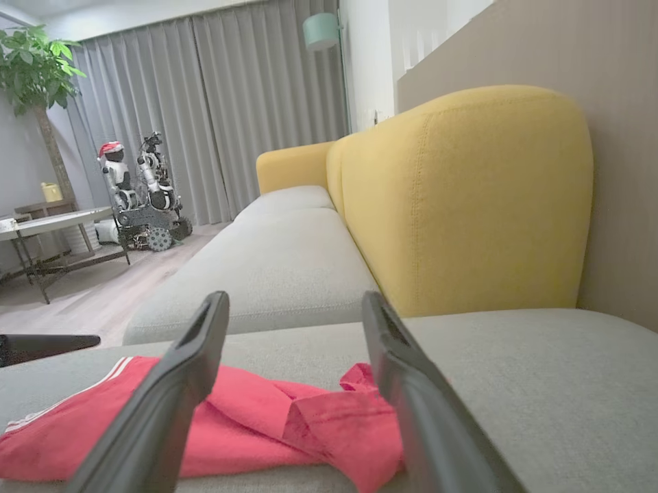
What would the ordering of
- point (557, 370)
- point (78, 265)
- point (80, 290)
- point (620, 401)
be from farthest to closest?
point (78, 265) → point (80, 290) → point (557, 370) → point (620, 401)

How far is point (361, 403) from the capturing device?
23.3cm

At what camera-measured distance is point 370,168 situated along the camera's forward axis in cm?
84.8

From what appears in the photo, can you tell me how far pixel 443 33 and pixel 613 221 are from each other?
58.46 inches

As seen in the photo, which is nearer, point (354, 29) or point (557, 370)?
point (557, 370)

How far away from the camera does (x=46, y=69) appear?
2608 mm

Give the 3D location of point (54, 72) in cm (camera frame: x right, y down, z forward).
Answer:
(-229.8, -147.4, 266.7)

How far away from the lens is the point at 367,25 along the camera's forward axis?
2.228m

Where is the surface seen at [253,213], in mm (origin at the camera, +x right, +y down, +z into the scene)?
(-395, -172, 1756)

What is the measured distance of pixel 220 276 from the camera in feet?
2.584

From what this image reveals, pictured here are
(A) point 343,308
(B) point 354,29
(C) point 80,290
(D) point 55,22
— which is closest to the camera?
(A) point 343,308

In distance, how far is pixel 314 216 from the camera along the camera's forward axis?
1438 mm

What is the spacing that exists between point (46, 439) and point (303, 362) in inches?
10.30

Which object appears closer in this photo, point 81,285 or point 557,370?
point 557,370

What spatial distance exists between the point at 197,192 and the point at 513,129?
11.825 ft

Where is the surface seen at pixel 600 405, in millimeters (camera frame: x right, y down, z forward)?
(235, 138, 301)

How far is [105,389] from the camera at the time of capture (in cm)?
31.8

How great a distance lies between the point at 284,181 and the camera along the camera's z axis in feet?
9.408

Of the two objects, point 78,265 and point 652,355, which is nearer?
point 652,355

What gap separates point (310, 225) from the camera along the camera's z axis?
49.68 inches

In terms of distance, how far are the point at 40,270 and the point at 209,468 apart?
2.882 metres

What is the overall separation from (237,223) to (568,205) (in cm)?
125.4

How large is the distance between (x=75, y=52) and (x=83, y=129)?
751 mm
